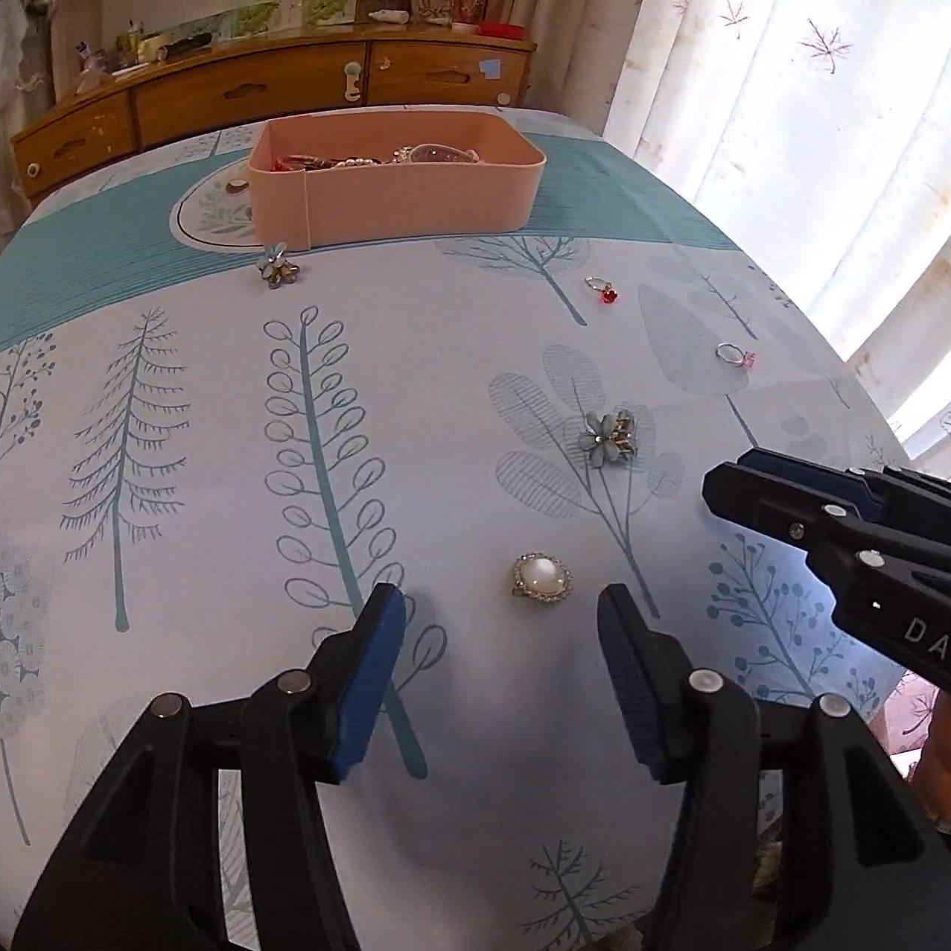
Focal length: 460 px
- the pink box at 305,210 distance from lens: 19 centimetres
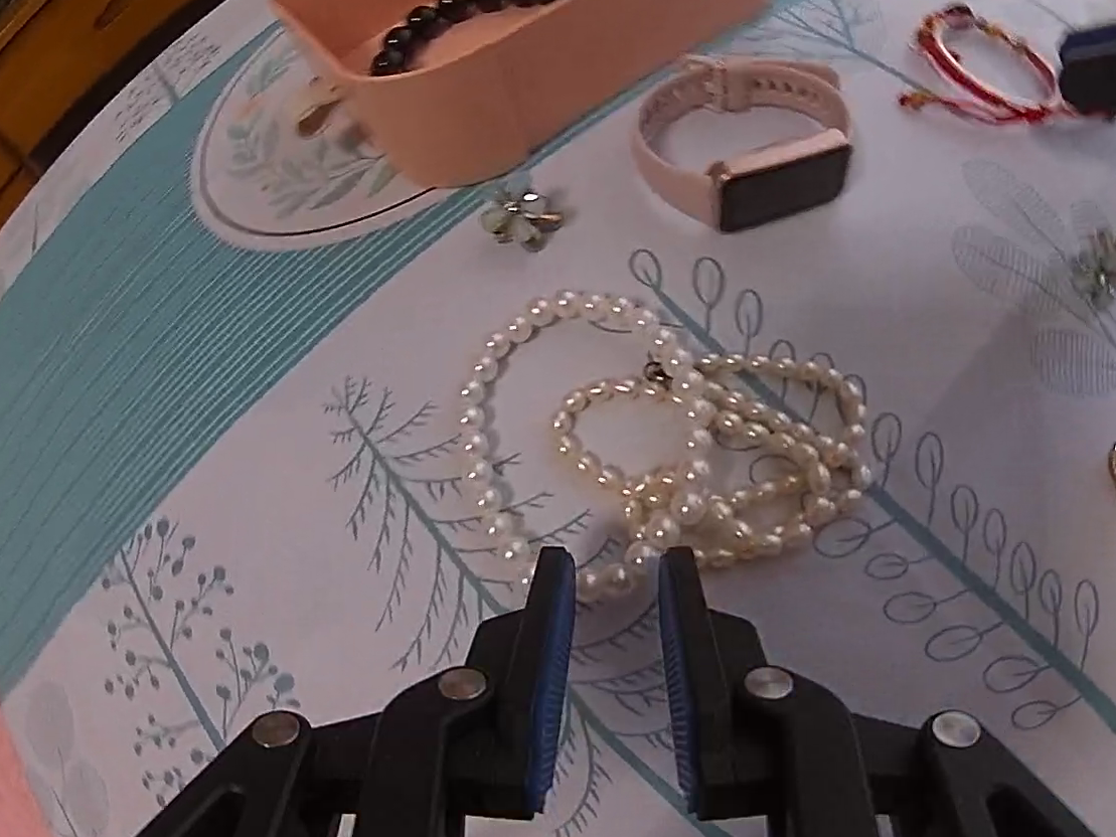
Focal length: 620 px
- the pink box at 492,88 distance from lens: 16 centimetres
